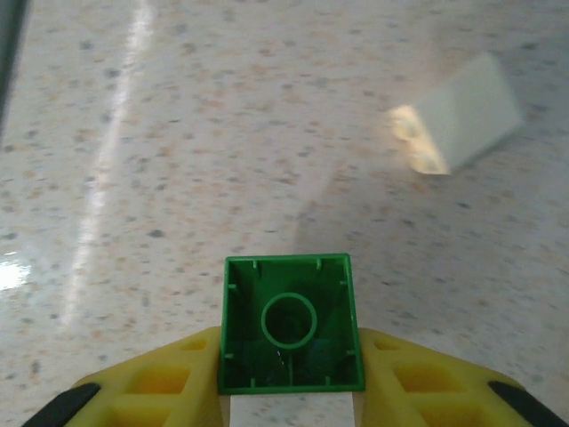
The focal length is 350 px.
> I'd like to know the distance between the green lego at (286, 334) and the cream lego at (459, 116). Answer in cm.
about 10.4 centimetres
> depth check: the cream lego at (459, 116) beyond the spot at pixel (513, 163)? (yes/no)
no
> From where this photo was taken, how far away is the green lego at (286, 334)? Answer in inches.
about 3.8 inches
